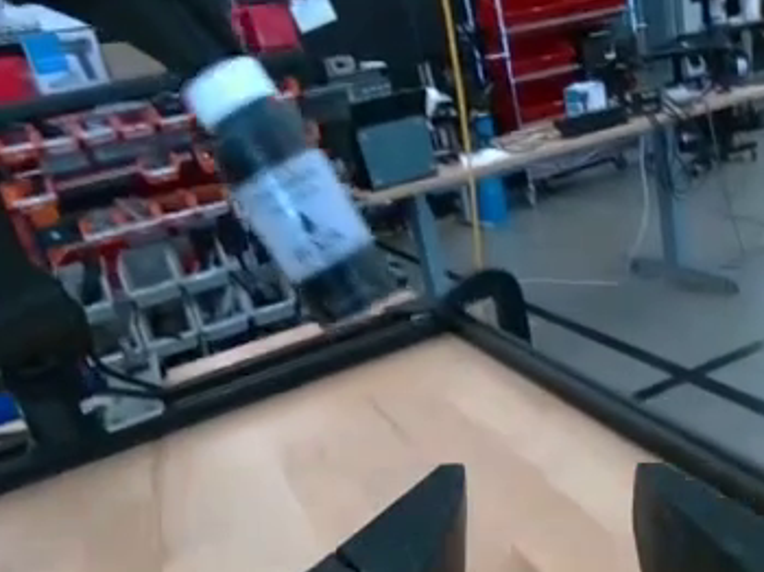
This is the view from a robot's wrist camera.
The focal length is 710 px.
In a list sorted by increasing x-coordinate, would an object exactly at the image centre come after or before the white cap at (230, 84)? After.
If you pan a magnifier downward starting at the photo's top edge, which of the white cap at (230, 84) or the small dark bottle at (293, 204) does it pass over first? The white cap.
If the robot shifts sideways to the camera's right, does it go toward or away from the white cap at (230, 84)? Away from.
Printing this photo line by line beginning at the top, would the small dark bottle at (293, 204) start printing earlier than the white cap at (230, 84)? No.
